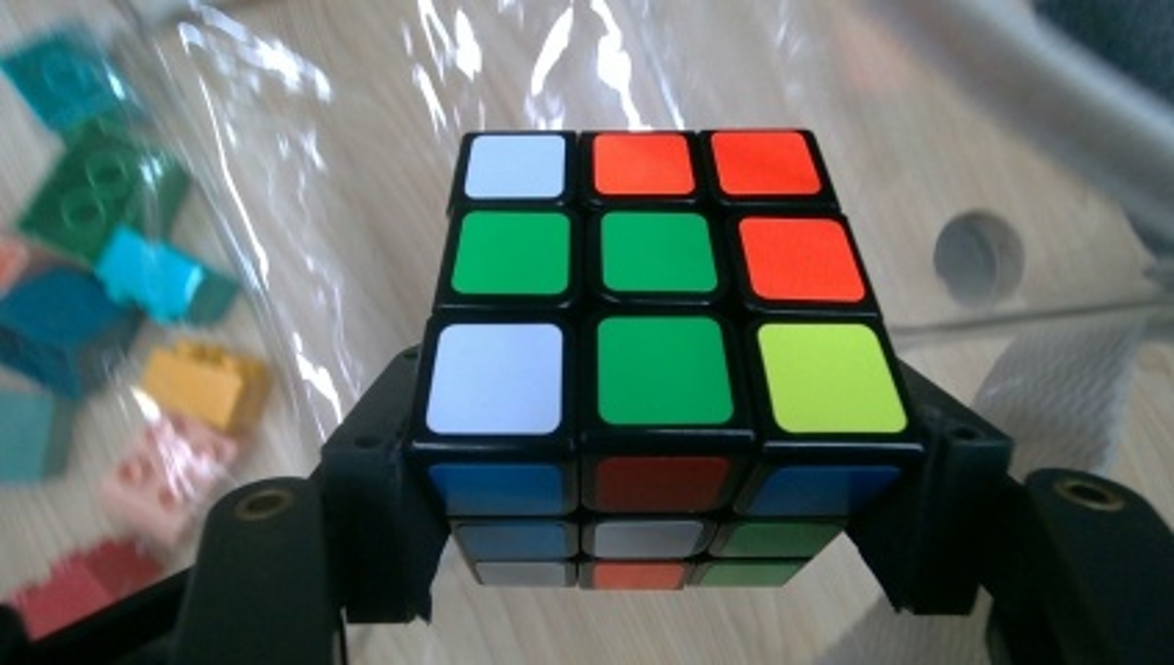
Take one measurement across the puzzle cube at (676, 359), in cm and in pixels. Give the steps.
Physical span ≈ 5.8 cm
Endpoints: (421, 363), (891, 357)
Apparent span = √((891 − 421)² + (363 − 357)²) = 470 px
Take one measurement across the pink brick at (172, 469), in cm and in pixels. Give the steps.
Physical span ≈ 4.3 cm
Endpoints: (131, 525), (204, 427)
Apparent span = √((204 − 131)² + (525 − 427)²) = 122 px
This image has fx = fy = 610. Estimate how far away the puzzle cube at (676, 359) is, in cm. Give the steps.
Depth = focal length × physical span / apparent span = 610 × 5.8 / 470 = 7.5 cm
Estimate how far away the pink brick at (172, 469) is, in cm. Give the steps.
Depth = focal length × physical span / apparent span = 610 × 4.3 / 122 = 21.5 cm
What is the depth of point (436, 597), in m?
0.24
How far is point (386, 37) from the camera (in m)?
0.25
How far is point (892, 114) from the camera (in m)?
0.29
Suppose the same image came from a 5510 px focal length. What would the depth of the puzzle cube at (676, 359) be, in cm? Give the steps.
Depth = focal length × physical span / apparent span = 5510 × 5.8 / 470 = 68.0 cm
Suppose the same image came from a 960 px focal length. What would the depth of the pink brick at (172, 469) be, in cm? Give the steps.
Depth = focal length × physical span / apparent span = 960 × 4.3 / 122 = 33.8 cm
